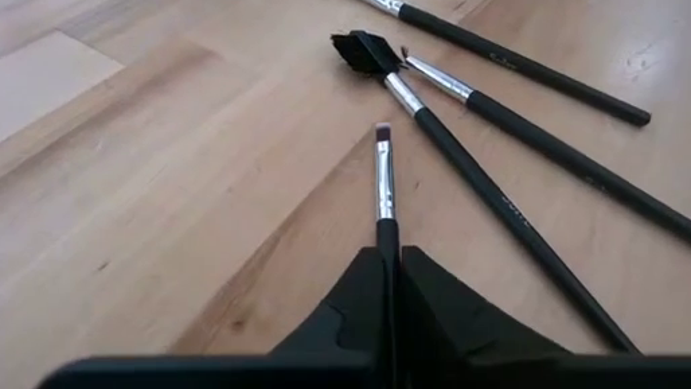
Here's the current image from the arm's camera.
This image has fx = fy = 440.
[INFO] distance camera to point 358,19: 14.9 cm
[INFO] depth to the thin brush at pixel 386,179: 11.0 cm
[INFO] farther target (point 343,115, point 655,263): point 343,115
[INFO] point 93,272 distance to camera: 9.6 cm
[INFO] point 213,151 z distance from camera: 11.4 cm
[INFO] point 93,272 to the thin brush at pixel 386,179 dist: 7.0 cm
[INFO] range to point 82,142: 11.8 cm
